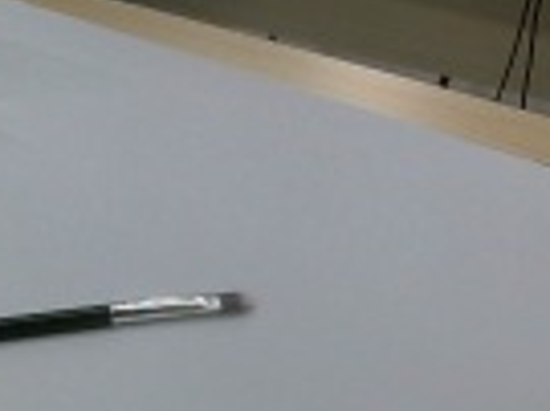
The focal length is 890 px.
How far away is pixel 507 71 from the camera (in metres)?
1.593

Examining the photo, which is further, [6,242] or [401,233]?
[401,233]

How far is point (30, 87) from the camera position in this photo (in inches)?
19.24

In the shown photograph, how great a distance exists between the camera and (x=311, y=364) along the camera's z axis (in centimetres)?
30.4

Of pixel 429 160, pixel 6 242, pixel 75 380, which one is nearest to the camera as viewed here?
pixel 75 380

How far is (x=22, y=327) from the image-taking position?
0.304 meters

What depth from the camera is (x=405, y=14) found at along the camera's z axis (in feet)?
5.369

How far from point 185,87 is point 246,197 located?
12.6 centimetres

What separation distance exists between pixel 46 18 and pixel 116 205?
9.79 inches

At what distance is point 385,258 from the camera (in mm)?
365

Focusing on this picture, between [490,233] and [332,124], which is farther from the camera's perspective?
[332,124]

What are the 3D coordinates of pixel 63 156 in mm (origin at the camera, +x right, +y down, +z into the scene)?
(-103, -24, 420)

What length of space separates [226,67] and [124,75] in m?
0.061

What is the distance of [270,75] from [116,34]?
10.4cm

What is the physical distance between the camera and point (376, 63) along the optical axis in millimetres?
1700

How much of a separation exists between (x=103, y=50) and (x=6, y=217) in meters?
0.195

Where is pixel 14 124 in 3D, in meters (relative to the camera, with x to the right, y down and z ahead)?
(-0.136, -0.043, 0.448)

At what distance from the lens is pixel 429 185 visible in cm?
41.9

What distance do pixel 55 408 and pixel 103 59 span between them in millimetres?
299

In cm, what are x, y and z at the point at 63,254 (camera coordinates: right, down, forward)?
(-8.6, 2.0, 35.0)

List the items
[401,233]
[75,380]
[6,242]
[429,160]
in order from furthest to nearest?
[429,160] > [401,233] > [6,242] > [75,380]

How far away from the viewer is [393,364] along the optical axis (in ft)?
1.007
